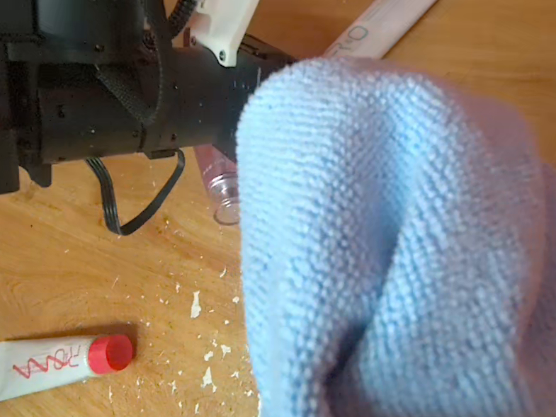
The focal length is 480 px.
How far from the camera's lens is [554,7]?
32.2 centimetres

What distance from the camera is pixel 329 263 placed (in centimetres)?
8.0

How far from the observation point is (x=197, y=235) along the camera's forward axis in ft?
1.36

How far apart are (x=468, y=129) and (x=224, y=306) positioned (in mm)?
321

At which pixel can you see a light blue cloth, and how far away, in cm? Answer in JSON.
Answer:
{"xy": [437, 251], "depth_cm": 7.9}

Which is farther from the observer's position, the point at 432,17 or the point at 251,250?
the point at 432,17

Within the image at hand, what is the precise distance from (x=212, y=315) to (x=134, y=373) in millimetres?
81

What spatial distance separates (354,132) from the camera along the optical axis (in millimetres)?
84

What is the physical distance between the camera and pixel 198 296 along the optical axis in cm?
39.6

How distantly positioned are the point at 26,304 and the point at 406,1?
437 millimetres

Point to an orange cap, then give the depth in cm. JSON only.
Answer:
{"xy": [110, 355], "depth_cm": 38.8}

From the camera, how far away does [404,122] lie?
8.4 centimetres

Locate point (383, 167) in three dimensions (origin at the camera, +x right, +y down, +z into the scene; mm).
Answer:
(19, -7, 83)

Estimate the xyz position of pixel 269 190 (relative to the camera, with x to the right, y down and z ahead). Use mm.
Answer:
(-1, -3, 91)

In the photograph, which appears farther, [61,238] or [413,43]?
[61,238]

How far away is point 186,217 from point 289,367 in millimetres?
356

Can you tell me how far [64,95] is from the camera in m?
0.25

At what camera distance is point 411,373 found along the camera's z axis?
3.08 inches

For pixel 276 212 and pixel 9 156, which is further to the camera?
pixel 9 156
